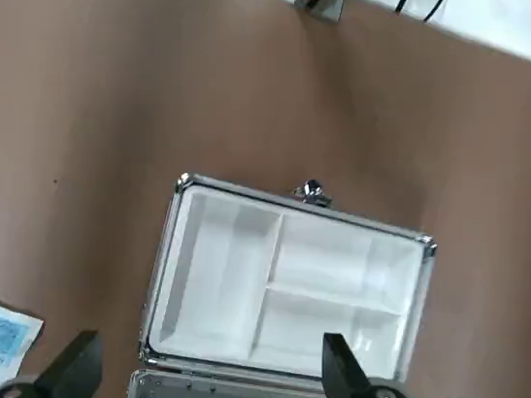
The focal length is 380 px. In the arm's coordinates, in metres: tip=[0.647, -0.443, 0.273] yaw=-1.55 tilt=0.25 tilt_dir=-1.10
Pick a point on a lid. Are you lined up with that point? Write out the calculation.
Lid: pixel (261, 273)
Spot straight below the gripper: (182, 269)
Gap right in the picture ~ 0.075 m
Gap up in the picture ~ -0.007 m
Picture right, in the arm's axes = (cos(yaw), sin(yaw)) = (cos(-1.55), sin(-1.55)) = (0.021, -1.000)
Picture up, in the arm's axes = (-sin(yaw), cos(yaw)) = (1.000, 0.021)
Move = gap right * picture right + gap up * picture up = 0.075 * (0.021, -1.000) + (-0.007) * (1.000, 0.021) = (-0.005, -0.075) m
Goal = tip + move = (0.647, -0.443) + (-0.005, -0.075) = (0.642, -0.518) m
Distance to move = sqrt((-0.005)**2 + (-0.075)**2) = 0.075 m
Lined up (within 0.02 m)? 0.075 >= 0.02, so no
